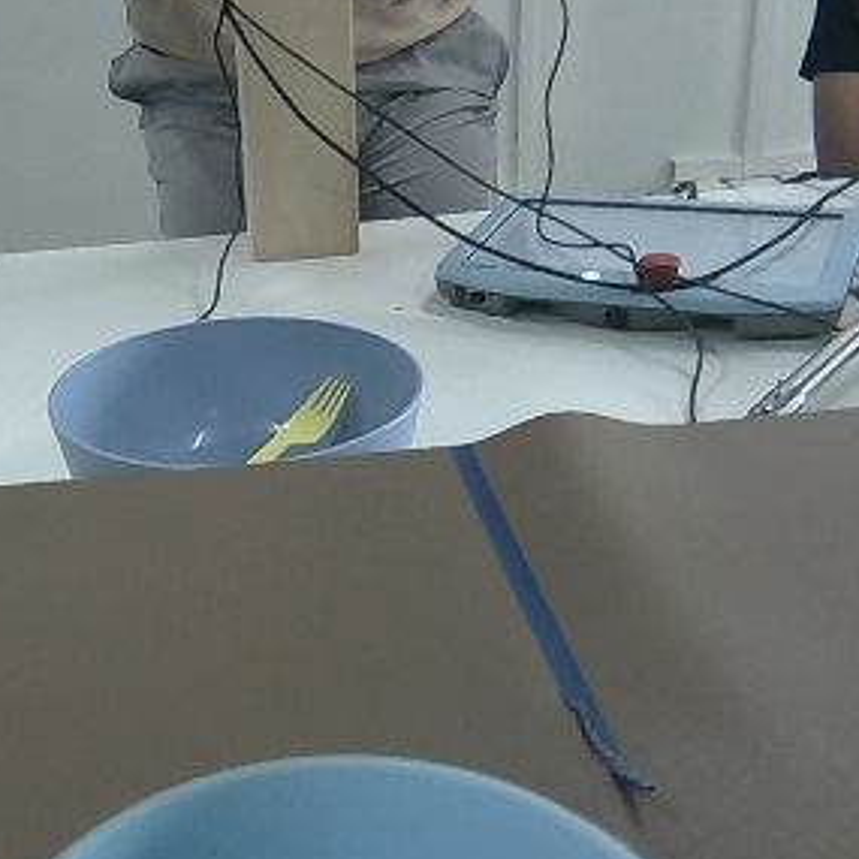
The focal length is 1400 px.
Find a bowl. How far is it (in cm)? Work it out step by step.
Position in the image: (176, 399)
Edge pixels: (48, 408), (421, 374)
Span in pixels = √((421 - 48)² + (408 - 374)²) = 375 px
Physical span ≈ 19.6 cm
Depth = focal length · physical span / span in pixels = 1400 · 19.6 / 375 = 73.2 cm
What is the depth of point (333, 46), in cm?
113.7
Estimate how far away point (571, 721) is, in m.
0.453
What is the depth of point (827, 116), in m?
1.591
